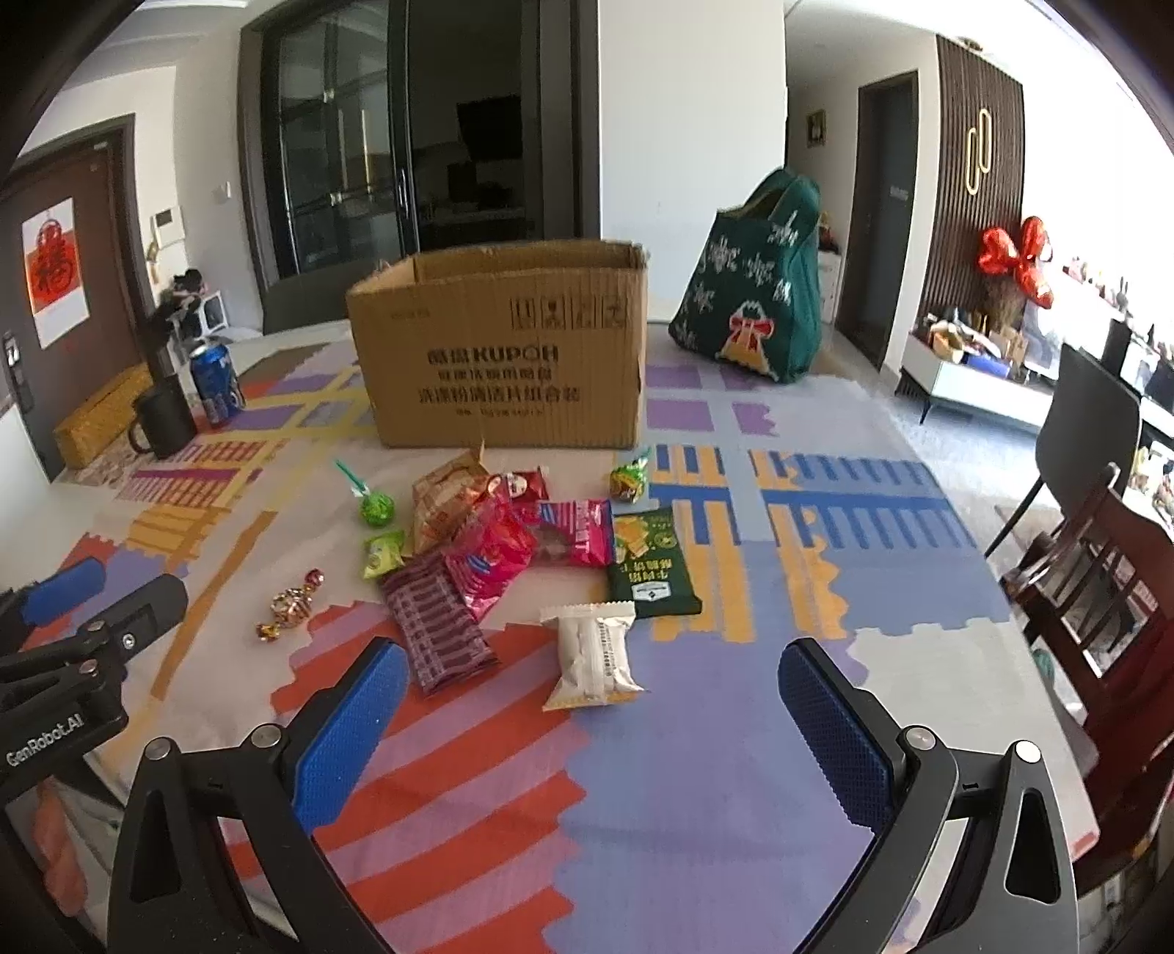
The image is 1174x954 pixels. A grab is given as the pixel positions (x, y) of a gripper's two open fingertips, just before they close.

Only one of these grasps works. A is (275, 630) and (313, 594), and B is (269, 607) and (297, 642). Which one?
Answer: B

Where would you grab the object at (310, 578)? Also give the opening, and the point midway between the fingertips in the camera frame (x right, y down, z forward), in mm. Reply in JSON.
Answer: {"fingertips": [[249, 658], [340, 568]], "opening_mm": 88, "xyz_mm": [-187, 67, 233]}

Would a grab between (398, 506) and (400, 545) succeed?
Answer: No

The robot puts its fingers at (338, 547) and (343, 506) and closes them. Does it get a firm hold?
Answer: No

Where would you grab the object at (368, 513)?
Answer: [[349, 535], [412, 498]]

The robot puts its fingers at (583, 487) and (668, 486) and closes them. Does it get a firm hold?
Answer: Yes

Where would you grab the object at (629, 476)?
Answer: [[591, 495], [662, 489]]

